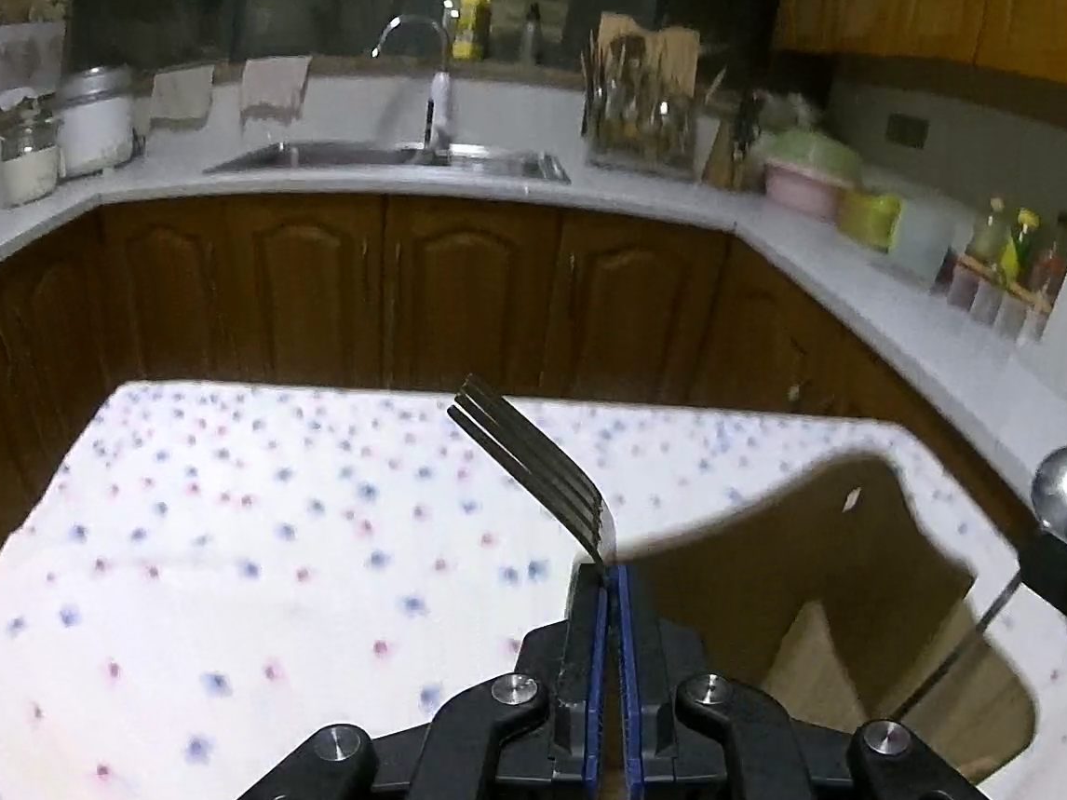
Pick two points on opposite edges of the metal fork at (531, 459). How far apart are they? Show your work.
True size ≈ 4.7 cm
Edge pixels: (461, 389), (614, 542)
Apparent size = √((614 − 461)² + (542 − 389)²) = 216 px
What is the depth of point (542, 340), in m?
1.214
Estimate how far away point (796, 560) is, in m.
0.153
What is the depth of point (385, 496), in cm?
35.2
